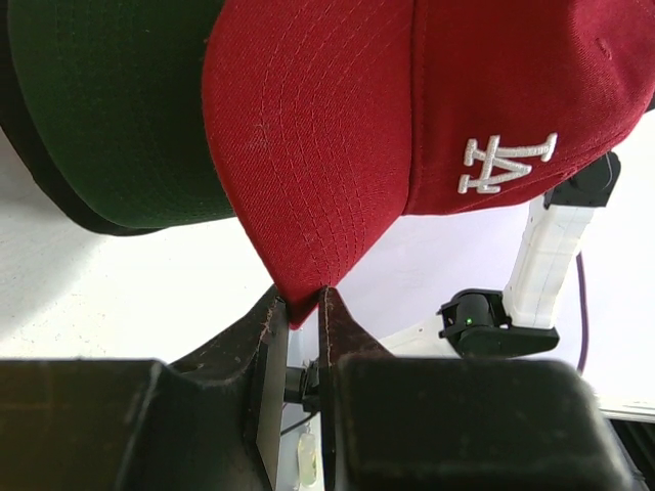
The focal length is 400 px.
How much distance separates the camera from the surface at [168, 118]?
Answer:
16.1 cm
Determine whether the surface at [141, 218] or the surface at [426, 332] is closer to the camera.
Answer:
The surface at [141, 218]
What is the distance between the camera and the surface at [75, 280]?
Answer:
25.1 cm
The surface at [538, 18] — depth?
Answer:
12.5 cm
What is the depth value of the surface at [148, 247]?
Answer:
33.1 cm
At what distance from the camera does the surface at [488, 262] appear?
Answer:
85.5 cm
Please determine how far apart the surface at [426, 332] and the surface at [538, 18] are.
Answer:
51.3 cm
